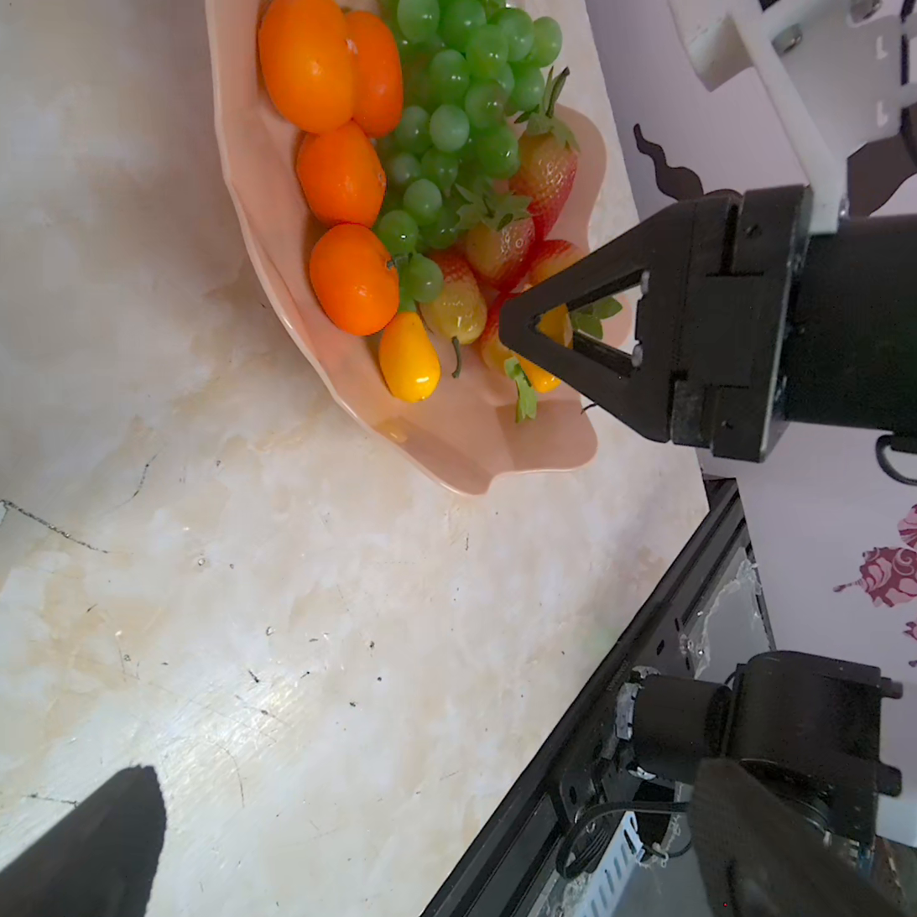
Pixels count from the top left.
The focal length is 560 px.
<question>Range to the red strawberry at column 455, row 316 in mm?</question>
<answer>278 millimeters</answer>
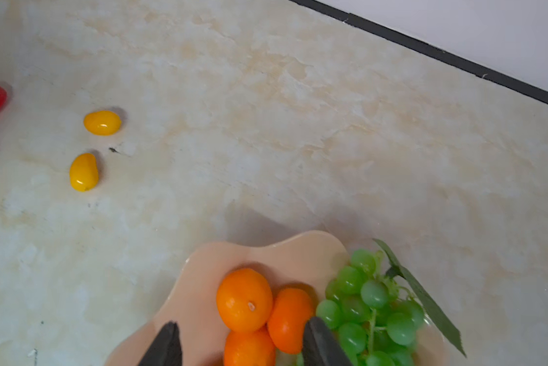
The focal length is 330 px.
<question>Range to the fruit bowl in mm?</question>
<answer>270 millimeters</answer>
